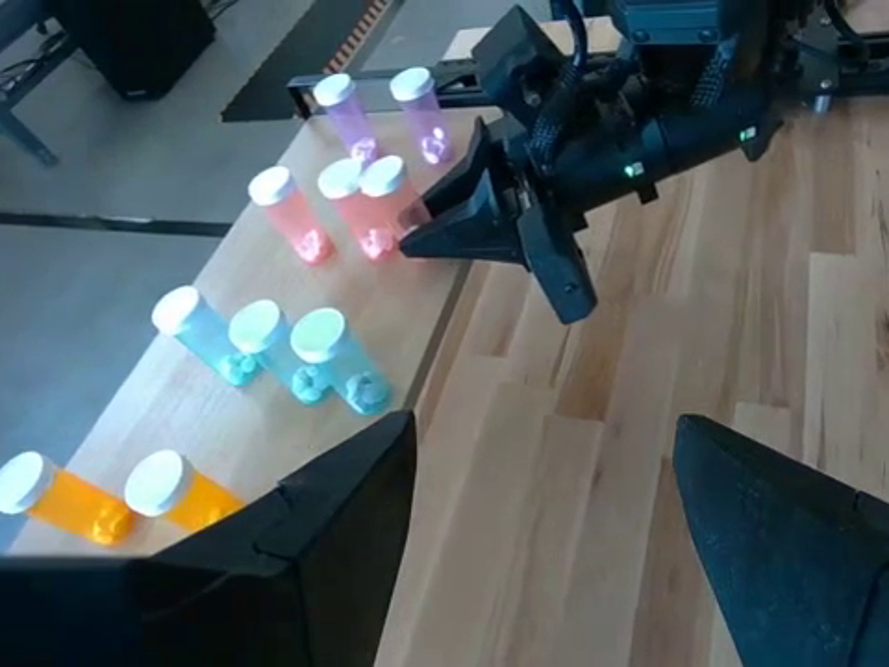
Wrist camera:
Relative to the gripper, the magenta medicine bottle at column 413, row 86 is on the left.
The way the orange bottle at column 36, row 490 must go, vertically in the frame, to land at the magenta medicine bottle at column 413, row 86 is up.
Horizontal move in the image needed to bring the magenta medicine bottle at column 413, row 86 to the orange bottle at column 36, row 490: left.
